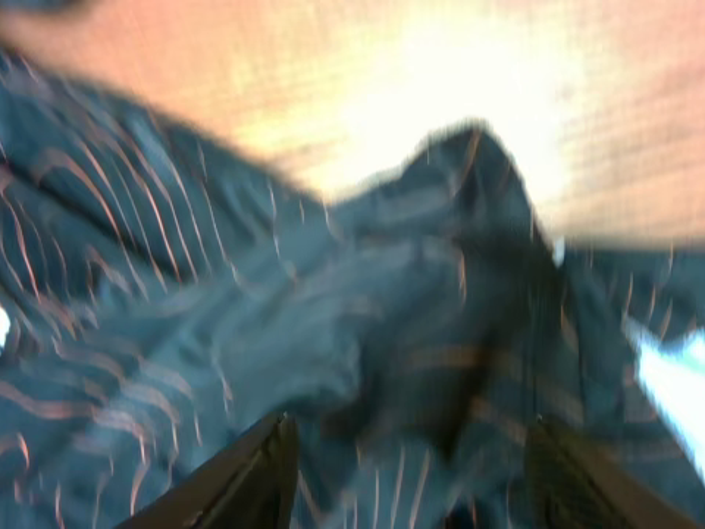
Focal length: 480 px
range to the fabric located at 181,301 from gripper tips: 15.8cm
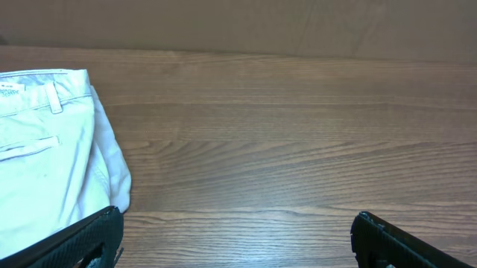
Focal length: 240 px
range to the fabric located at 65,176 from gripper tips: 28.5cm
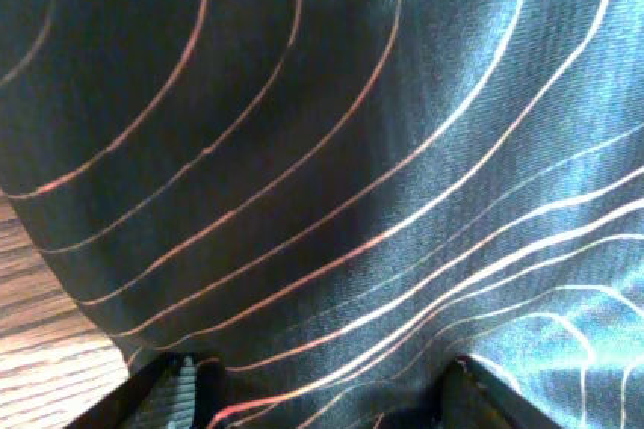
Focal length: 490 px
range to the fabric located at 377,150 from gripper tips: 4.6cm
